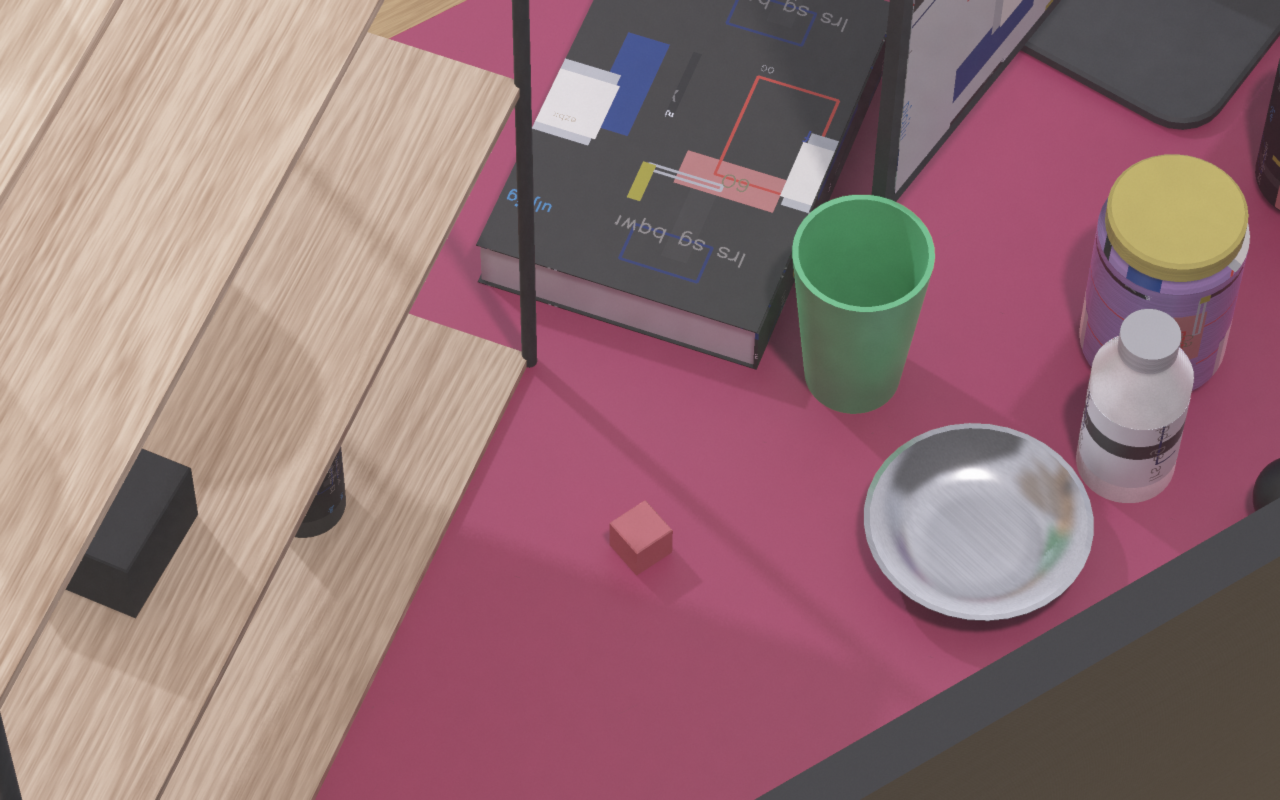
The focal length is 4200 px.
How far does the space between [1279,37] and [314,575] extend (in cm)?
62.4

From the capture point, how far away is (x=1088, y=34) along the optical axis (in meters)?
2.304

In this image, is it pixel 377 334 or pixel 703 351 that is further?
pixel 703 351

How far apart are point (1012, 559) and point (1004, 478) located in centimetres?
4.7

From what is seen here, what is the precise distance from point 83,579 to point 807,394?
49.6 centimetres

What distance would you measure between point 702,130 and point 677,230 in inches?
2.61

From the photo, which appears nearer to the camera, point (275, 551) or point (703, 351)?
point (275, 551)

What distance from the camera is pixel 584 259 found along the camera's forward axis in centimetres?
219.0

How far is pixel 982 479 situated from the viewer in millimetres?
2154

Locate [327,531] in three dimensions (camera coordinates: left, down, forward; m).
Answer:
(0.158, 0.067, 2.132)

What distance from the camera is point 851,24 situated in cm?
227.5

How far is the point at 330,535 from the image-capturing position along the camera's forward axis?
2.131 metres

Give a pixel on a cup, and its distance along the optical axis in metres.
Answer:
(859, 297), 2.179 metres

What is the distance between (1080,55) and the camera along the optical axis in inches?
90.40

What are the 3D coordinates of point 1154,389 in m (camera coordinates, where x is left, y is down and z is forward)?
(-0.254, -0.005, 2.077)

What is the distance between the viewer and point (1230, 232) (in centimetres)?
209.7

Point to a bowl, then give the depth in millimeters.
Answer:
(978, 521), 2142 millimeters

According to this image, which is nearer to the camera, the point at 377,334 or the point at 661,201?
the point at 377,334

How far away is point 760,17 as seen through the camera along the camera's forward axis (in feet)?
7.471
